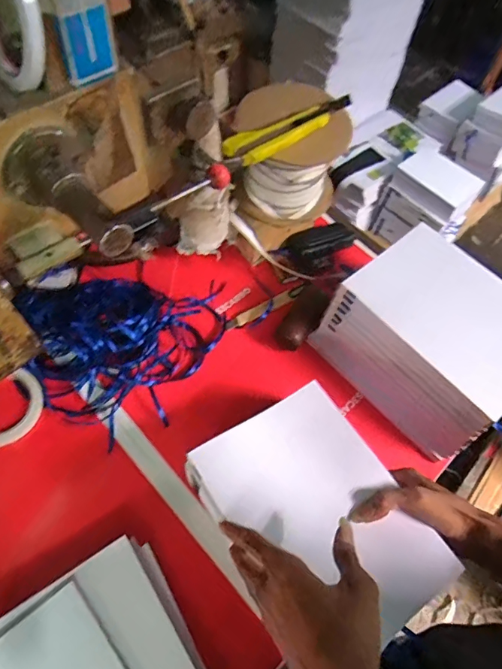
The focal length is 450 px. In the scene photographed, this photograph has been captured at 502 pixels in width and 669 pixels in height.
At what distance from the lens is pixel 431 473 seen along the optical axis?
56.4 centimetres

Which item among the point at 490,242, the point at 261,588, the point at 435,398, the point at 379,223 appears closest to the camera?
the point at 261,588

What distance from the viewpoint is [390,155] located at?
1.592m

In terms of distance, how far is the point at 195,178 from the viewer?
54.2cm

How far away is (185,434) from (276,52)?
56.07 inches

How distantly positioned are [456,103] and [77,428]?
190.1 centimetres

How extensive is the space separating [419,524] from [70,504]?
388 mm

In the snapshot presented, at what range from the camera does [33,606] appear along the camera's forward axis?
17.11 inches

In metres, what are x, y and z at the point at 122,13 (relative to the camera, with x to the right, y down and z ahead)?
(-0.116, -0.287, 0.402)

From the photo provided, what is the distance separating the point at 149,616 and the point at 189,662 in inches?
2.15

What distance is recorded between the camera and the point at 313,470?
1.507 feet

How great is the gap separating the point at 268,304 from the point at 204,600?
0.378 m

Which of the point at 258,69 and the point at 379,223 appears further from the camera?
the point at 379,223

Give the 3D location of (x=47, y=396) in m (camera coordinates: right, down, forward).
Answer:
(-0.259, 0.079, 0.572)

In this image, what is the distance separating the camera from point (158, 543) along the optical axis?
0.509m

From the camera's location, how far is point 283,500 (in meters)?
0.441

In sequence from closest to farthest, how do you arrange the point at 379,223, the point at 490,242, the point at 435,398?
the point at 435,398 → the point at 379,223 → the point at 490,242

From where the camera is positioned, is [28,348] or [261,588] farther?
[28,348]

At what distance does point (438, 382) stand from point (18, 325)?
1.430ft

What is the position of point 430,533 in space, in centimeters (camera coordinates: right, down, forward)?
(17.3, 19.2, 43.3)

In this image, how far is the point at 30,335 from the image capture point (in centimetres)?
37.9

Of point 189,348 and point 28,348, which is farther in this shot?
point 189,348

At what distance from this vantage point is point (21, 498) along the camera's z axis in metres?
0.527
